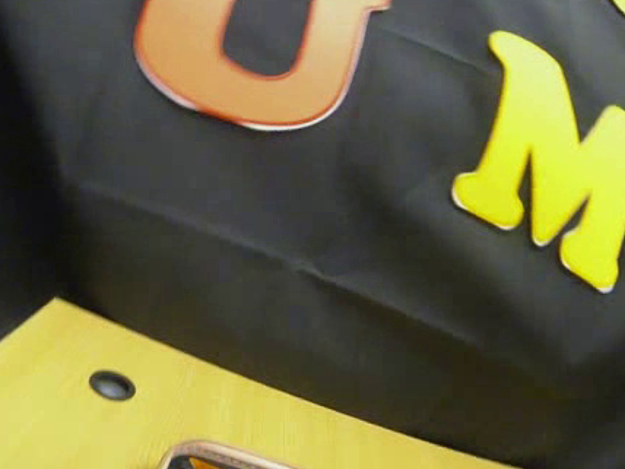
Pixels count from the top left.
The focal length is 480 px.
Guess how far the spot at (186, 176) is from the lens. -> 52.7 cm
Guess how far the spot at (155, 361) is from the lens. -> 50.7 cm
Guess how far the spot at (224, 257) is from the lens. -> 55.1 cm
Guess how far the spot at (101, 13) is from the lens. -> 47.2 cm
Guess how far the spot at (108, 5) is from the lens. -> 47.4 cm
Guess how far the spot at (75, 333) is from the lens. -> 47.4 cm
